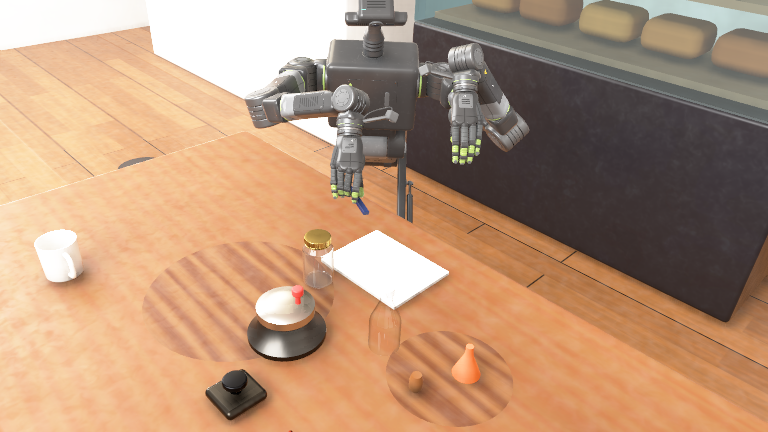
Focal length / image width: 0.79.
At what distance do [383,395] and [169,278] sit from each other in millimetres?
624

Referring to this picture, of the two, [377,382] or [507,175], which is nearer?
[377,382]

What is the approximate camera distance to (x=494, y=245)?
115.60 inches

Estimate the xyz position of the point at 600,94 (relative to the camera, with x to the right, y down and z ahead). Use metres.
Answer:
(0.905, -0.508, 2.546)

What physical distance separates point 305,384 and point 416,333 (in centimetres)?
27.7

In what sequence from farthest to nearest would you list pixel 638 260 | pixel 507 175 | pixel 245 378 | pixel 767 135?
pixel 507 175 > pixel 638 260 > pixel 767 135 > pixel 245 378

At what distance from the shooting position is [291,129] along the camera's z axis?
3988mm

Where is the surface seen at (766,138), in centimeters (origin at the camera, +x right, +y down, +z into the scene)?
(135.3, -27.4, 215.5)

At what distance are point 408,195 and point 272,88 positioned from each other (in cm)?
95.6

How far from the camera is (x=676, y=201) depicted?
97.32 inches

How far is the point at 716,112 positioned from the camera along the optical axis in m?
2.25

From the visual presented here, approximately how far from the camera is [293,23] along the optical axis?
12.003 feet

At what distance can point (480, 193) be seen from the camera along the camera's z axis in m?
3.23

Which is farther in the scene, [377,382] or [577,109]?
[577,109]

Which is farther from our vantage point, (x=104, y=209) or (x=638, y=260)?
(x=638, y=260)

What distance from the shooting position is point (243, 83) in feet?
14.14

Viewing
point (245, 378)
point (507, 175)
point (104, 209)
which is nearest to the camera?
point (245, 378)

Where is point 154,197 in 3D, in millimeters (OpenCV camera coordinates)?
(-677, -55, 1799)

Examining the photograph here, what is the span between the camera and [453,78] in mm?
1498

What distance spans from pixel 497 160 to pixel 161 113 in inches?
93.24

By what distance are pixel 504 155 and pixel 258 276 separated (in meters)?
1.83

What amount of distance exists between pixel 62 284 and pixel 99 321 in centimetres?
18.4

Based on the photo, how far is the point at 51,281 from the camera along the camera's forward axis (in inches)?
57.16
